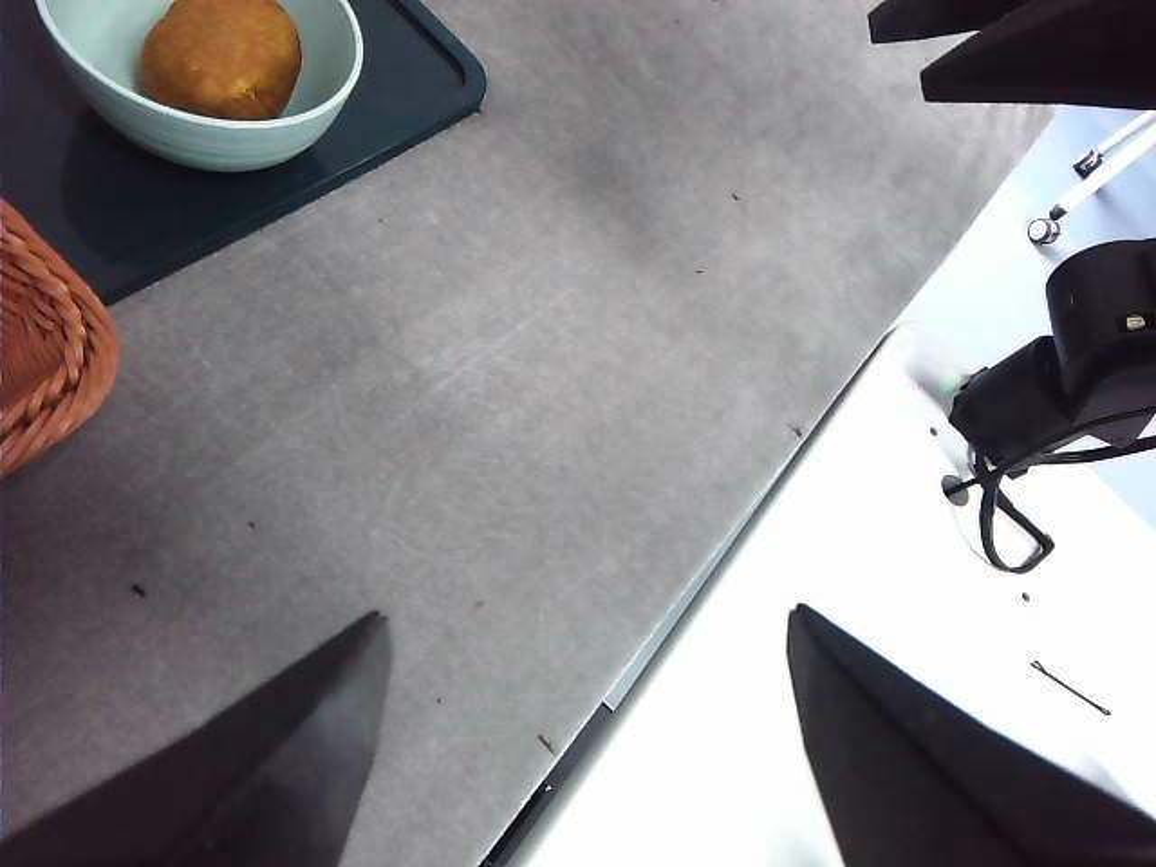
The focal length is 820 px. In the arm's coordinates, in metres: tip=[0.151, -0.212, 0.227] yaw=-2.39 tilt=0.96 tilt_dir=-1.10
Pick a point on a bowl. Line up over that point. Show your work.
Bowl: at (98, 35)
Going straight down, the gripper lands at: (380, 806)
Gap right in the picture ≈ -0.164 m
Gap up in the picture ≈ 0.286 m
Picture right, in the arm's axes = (cos(yaw), sin(yaw)) = (cos(-2.39), sin(-2.39)) = (-0.731, -0.683)
Picture up, in the arm's axes = (-sin(yaw), cos(yaw)) = (0.683, -0.731)
Move = gap right × picture right + gap up × picture up = -0.164 × (-0.731, -0.683) + 0.286 × (0.683, -0.731) = (0.315, -0.097) m
Goal = tip + move = (0.151, -0.212) + (0.315, -0.097) = (0.466, -0.309) m
Length of the move = √(0.315² + (-0.097)²) = 0.330 m
Lined up before moving (within 0.02 m)? 0.330 ≥ 0.02, so no
